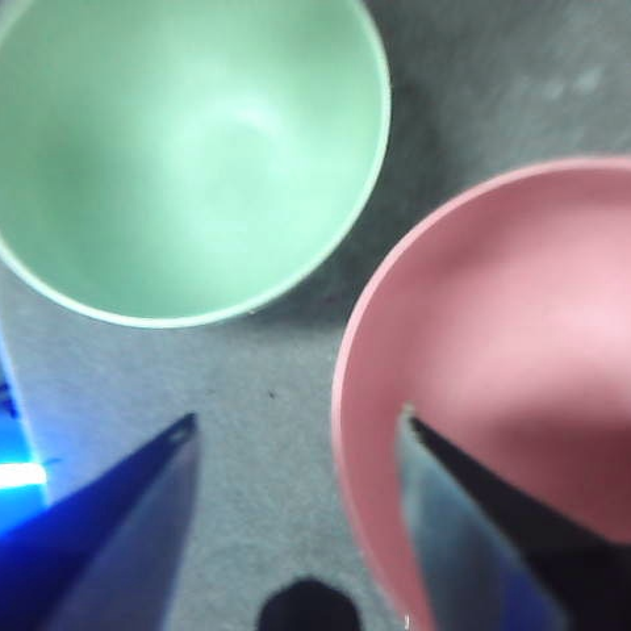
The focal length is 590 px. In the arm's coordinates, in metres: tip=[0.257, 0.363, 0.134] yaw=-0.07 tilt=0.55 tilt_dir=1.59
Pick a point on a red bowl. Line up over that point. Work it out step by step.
Red bowl: pixel (551, 343)
Where the gripper would land: (312, 425)
Gap right in the picture ≈ 0.093 m
Gap up in the picture ≈ 0.034 m
Picture right, in the arm's axes = (cos(yaw), sin(yaw)) = (cos(-0.07), sin(-0.07)) = (0.998, -0.070)
Picture up, in the arm's axes = (-sin(yaw), cos(yaw)) = (0.070, 0.998)
Move = gap right × picture right + gap up × picture up = 0.093 × (0.998, -0.070) + 0.034 × (0.070, 0.998) = (0.095, 0.027) m
Target = tip + move = (0.257, 0.363) + (0.095, 0.027) = (0.352, 0.390) m
Length of the move = √(0.095² + 0.027²) = 0.099 m
Lined up before moving (within 0.02 m)? 0.099 ≥ 0.02, so no
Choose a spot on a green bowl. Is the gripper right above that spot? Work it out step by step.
Green bowl: pixel (178, 143)
Where the gripper would land: (312, 425)
Gap right in the picture ≈ -0.062 m
Gap up in the picture ≈ 0.124 m
Picture right, in the arm's axes = (cos(yaw), sin(yaw)) = (cos(-0.07), sin(-0.07)) = (0.998, -0.070)
Picture up, in the arm's axes = (-sin(yaw), cos(yaw)) = (0.070, 0.998)
Move = gap right × picture right + gap up × picture up = -0.062 × (0.998, -0.070) + 0.124 × (0.070, 0.998) = (-0.053, 0.128) m
Target = tip + move = (0.257, 0.363) + (-0.053, 0.128) = (0.204, 0.491) m
Length of the move = √((-0.053)² + 0.128²) = 0.139 m
Lined up (within 0.02 m)? 0.139 ≥ 0.02, so no
